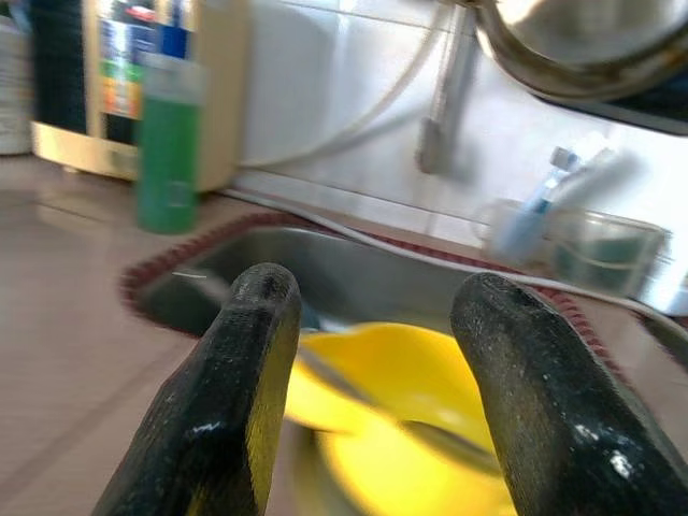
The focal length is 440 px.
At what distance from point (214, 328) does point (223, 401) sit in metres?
0.02

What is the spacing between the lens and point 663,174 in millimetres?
562

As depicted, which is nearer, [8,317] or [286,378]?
[286,378]

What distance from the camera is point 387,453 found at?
0.466 feet

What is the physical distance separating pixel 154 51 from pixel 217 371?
436mm

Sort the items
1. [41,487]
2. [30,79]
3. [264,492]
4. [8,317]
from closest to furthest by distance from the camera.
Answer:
[264,492], [41,487], [8,317], [30,79]

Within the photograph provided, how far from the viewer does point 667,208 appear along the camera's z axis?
0.52m

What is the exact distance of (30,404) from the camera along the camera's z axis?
0.702ft

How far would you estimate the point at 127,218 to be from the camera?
0.47m

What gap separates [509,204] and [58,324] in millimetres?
506

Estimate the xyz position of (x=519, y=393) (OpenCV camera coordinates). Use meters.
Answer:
(0.028, 0.023, 0.070)

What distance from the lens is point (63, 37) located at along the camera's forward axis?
1.613ft

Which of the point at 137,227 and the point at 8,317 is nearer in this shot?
the point at 8,317

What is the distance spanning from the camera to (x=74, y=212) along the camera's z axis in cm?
46.0

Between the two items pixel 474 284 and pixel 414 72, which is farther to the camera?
pixel 414 72

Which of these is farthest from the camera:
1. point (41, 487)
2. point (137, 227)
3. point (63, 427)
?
point (137, 227)

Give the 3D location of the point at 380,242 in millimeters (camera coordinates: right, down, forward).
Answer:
(44, -18, 580)

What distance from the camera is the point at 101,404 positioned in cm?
22.1

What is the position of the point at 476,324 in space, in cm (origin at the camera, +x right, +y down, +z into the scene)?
(2.8, 1.5, 9.2)

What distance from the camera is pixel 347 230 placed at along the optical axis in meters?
0.59

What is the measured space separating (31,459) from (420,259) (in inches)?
17.98

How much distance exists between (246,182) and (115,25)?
27.0 cm

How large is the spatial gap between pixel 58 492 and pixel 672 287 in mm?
608
